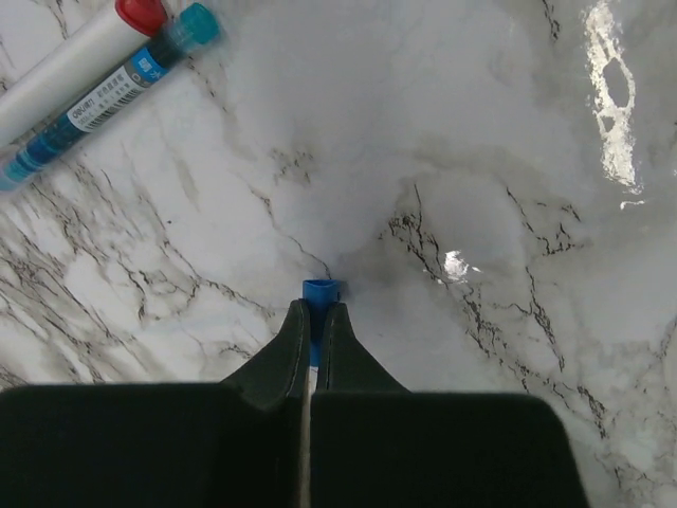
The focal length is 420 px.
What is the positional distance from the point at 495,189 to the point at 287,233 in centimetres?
7.2

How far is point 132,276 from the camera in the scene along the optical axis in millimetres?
179

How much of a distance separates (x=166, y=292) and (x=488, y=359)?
0.446ft

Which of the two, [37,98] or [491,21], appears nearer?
[491,21]

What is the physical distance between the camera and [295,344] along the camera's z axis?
100mm

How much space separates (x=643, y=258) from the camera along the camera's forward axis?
12.5 cm

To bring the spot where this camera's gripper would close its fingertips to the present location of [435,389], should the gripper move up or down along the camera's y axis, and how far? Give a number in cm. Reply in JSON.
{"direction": "down", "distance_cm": 3.8}

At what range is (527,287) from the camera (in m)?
0.139

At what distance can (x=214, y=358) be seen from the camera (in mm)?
194

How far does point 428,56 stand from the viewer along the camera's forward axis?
11.1cm

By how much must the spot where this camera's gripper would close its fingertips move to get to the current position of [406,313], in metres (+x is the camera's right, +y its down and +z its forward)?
(0.031, 0.002, 0.007)

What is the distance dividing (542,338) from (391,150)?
8.6cm

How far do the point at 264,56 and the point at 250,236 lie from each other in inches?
2.44

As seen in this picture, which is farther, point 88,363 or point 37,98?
point 88,363

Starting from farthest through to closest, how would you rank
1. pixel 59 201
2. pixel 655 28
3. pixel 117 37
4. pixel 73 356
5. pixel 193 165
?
pixel 73 356, pixel 59 201, pixel 193 165, pixel 117 37, pixel 655 28

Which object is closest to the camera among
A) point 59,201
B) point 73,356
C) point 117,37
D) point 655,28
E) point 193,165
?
point 655,28

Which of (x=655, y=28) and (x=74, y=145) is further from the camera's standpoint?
(x=74, y=145)

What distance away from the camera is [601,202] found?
4.72 inches

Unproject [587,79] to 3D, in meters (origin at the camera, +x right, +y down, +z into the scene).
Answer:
(0.063, -0.046, 0.105)

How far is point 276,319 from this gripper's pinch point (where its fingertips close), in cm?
3.2

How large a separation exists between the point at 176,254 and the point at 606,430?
186mm

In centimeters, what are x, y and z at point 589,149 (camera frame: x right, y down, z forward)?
(6.9, -3.0, 11.4)

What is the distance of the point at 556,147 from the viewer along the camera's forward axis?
0.115m

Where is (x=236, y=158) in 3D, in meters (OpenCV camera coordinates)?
(-0.035, -0.034, 0.139)

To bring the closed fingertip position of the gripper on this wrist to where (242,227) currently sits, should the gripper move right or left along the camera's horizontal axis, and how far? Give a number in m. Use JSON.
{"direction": "left", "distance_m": 0.030}

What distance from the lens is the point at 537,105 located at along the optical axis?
0.111 m

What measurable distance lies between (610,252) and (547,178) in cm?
3.2
